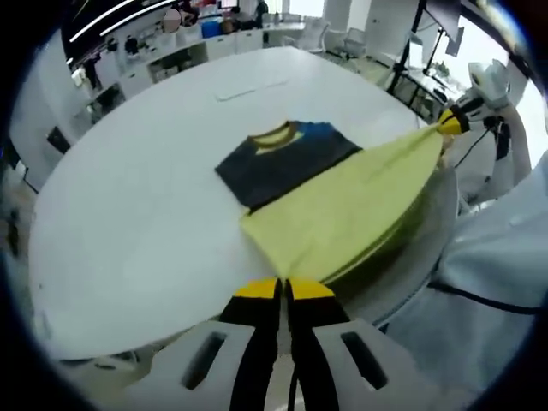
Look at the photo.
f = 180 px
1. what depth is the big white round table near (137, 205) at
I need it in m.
0.344
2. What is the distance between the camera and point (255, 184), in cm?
37.3
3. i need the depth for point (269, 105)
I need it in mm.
531
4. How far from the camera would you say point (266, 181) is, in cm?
37.7
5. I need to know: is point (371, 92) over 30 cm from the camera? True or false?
true
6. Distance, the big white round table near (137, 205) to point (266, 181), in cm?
33.0
